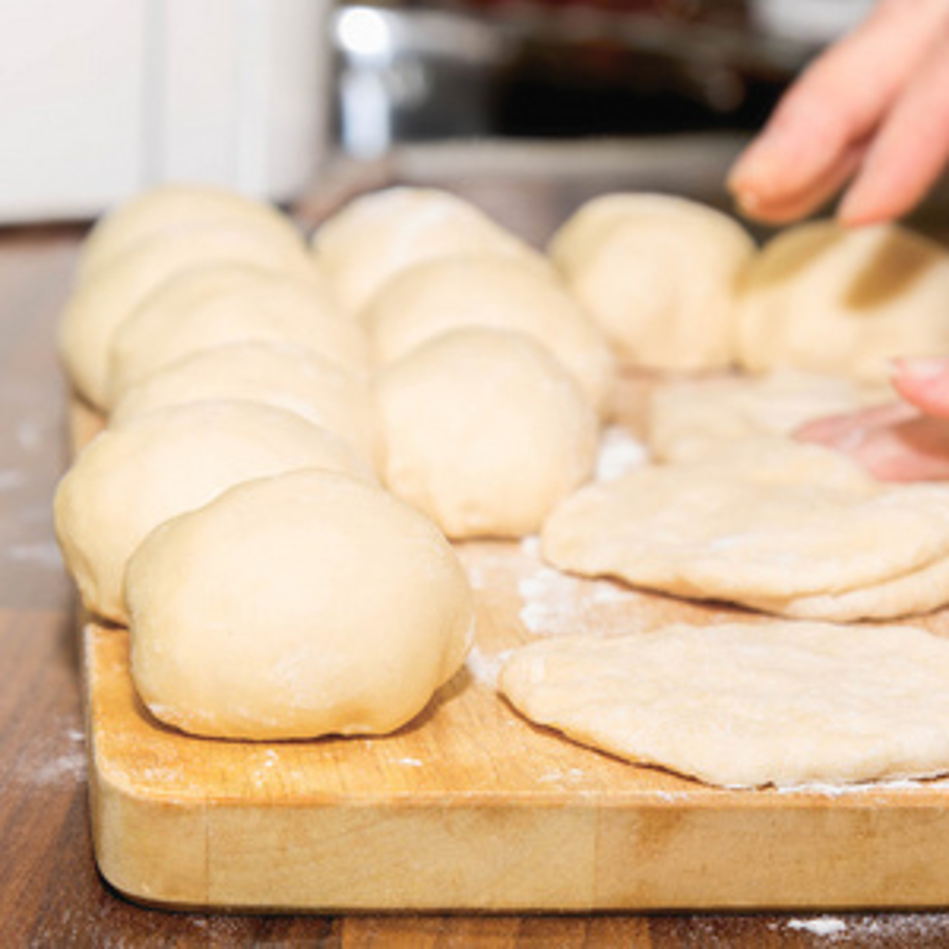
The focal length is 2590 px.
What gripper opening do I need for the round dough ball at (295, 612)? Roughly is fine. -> 7 centimetres
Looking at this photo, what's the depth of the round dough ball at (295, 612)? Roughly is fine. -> Estimated at 51 centimetres.
